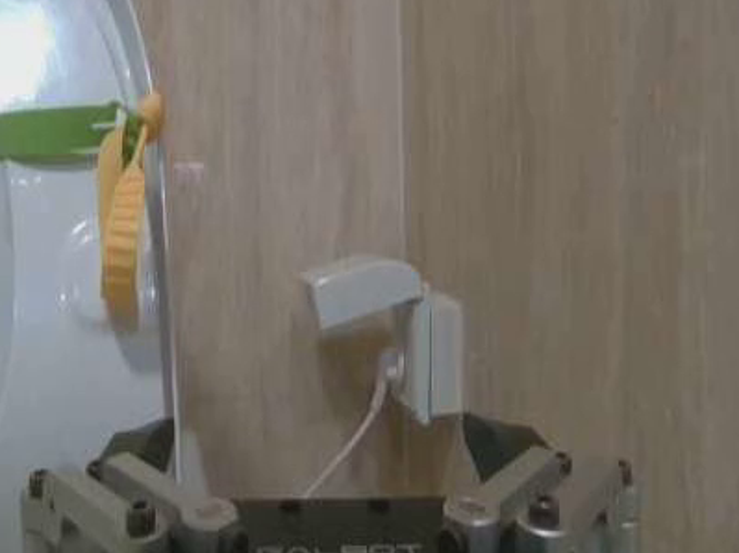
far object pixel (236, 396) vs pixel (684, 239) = pixel (236, 396)
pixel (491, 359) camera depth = 53.4 cm
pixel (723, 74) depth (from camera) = 32.1 cm
